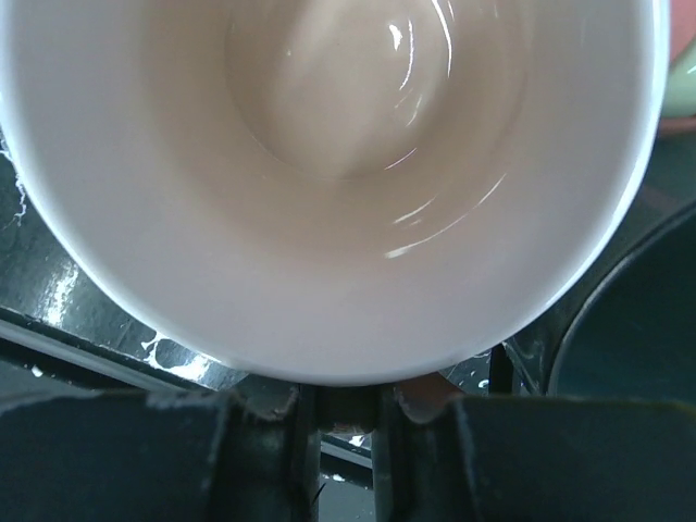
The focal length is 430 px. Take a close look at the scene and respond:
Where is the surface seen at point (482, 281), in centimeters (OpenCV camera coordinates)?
(2.6, 0.3, 8.5)

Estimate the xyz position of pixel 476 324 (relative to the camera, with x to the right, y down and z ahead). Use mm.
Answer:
(23, 11, 78)

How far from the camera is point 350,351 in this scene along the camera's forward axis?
82 mm

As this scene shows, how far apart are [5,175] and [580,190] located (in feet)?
0.60

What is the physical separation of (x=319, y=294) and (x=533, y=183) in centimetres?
5.1

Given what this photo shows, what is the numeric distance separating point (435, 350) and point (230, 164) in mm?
73

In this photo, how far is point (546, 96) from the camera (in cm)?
8.7

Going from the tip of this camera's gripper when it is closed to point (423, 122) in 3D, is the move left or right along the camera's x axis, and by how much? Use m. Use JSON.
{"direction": "right", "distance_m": 0.024}

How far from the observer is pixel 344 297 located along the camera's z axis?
0.311 ft

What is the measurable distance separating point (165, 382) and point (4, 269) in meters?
0.08

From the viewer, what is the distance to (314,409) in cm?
8.1

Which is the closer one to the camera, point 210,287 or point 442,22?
point 210,287

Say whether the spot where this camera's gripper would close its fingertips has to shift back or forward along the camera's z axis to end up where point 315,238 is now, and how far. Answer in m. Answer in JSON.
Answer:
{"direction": "back", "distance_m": 0.038}

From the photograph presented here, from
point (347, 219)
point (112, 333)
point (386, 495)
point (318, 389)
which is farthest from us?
point (112, 333)

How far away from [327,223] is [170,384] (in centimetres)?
13.6

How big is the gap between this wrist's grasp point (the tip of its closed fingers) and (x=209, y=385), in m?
0.10

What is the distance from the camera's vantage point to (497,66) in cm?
10.8

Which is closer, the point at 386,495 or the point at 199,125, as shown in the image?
the point at 386,495

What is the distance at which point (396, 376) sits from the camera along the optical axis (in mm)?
79

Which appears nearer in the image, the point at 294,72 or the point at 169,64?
the point at 169,64

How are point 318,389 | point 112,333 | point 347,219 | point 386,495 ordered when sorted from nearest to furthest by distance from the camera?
point 386,495
point 318,389
point 347,219
point 112,333

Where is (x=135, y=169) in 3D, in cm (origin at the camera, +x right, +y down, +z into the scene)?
(-4.1, -1.8, 8.0)

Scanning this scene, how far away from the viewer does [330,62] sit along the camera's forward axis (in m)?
0.13

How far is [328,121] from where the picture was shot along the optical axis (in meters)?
0.13

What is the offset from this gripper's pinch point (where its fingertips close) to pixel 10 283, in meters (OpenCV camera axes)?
(-0.138, -0.012, 0.023)

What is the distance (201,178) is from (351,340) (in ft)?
0.17

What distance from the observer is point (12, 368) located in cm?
19.1
